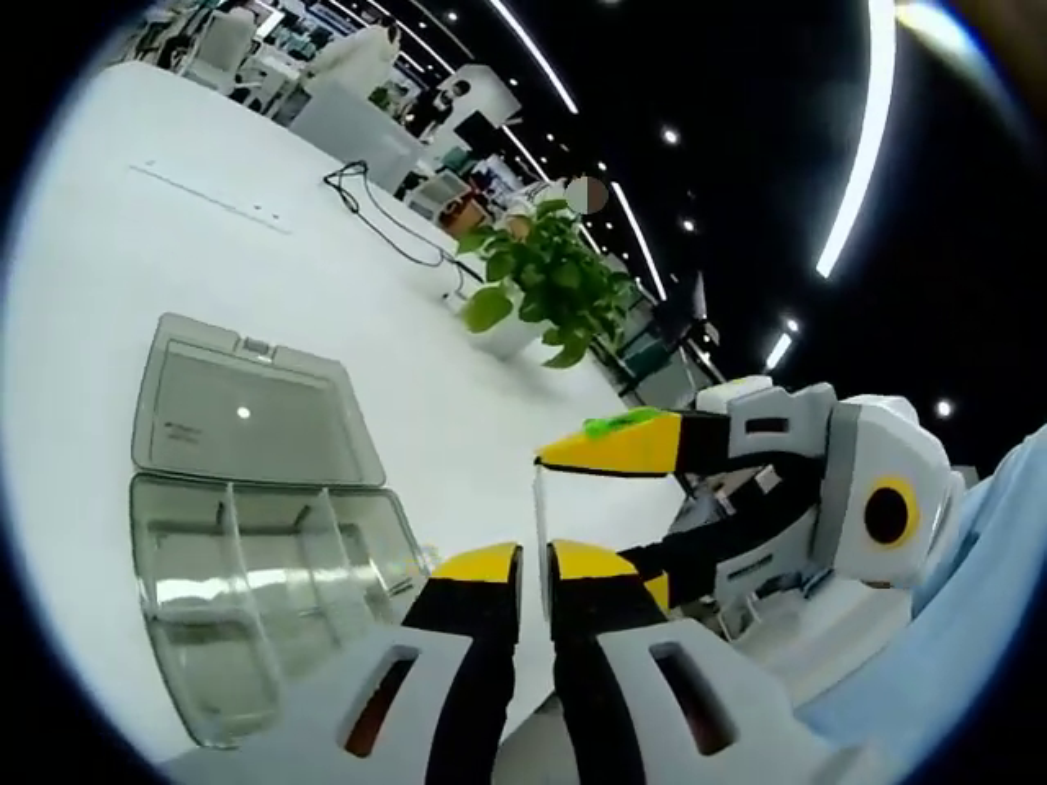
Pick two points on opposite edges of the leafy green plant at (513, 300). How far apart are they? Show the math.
Actual size ≈ 26.8 cm
Endpoints: (465, 319), (604, 266)
Apparent size = √((604 - 465)² + (319 - 266)²) = 149 px
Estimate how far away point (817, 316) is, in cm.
292.1
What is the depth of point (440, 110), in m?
2.754
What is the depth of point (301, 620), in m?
0.125
